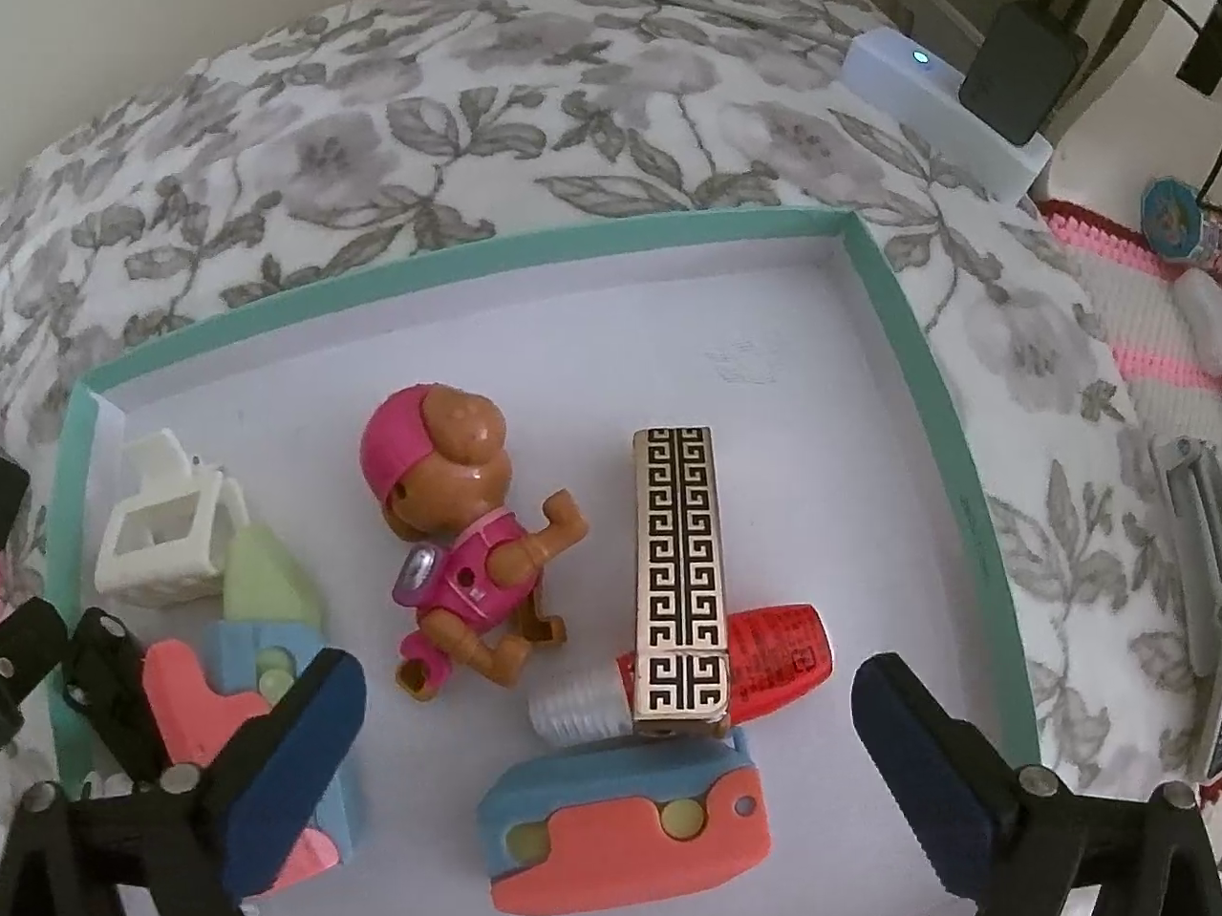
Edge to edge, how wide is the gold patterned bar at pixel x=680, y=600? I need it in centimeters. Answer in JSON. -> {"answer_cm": 2.0}
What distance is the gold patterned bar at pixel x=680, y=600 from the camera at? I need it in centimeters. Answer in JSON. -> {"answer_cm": 12.9}
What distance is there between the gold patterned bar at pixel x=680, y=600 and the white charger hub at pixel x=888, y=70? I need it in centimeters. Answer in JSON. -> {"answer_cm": 27.8}
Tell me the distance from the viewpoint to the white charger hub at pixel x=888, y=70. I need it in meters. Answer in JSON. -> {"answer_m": 0.215}
